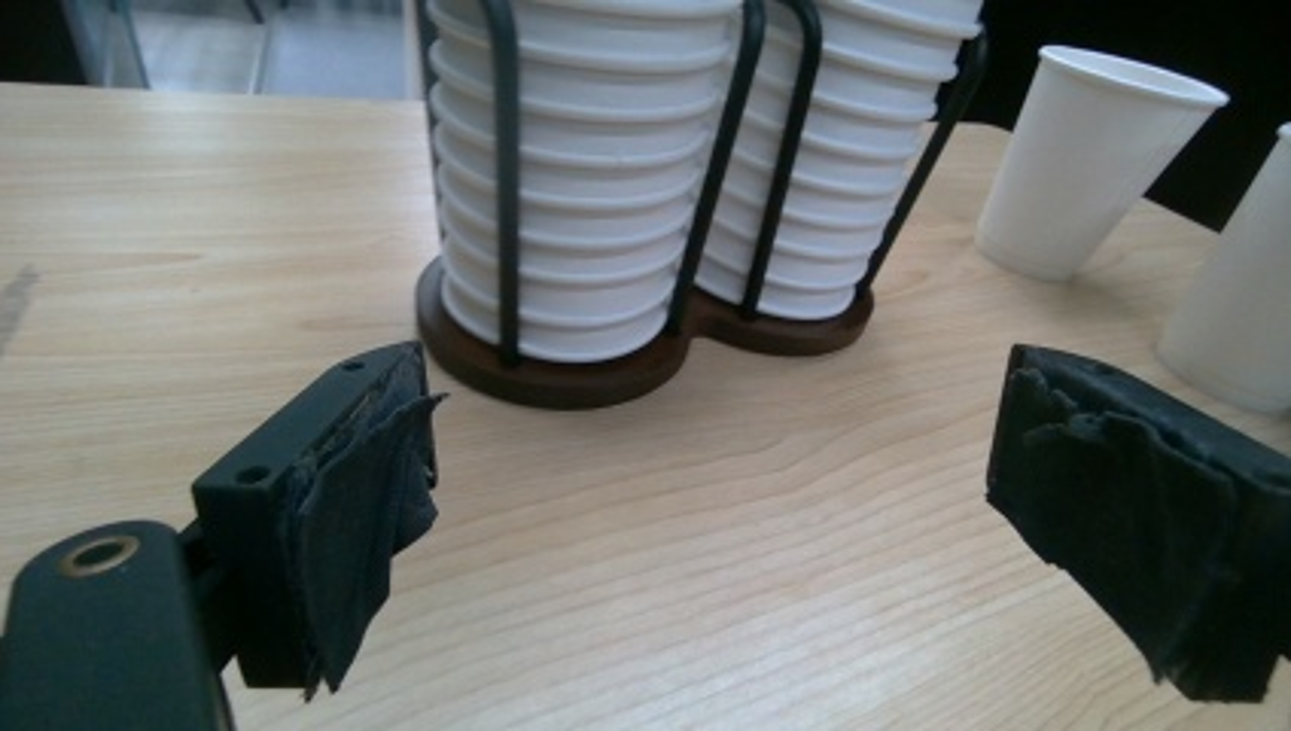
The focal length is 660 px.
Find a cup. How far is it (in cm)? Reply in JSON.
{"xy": [1112, 114], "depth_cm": 32.2}
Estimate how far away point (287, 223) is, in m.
0.294
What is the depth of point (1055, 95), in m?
0.338
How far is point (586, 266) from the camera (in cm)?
20.4
